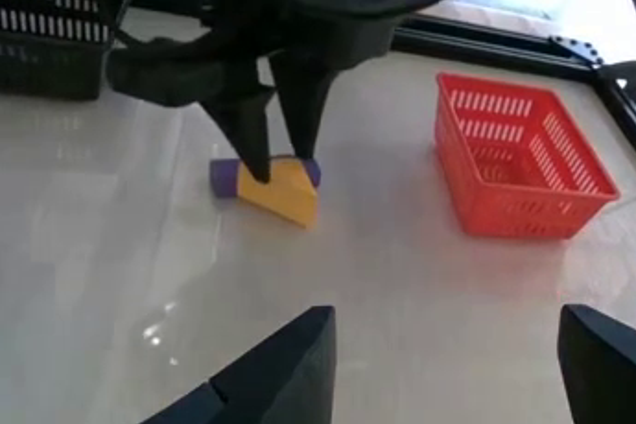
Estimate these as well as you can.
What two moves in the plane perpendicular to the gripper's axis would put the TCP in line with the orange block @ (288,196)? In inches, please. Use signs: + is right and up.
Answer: (-3.5, -2.4)
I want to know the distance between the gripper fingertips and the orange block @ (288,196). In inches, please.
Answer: 12.1
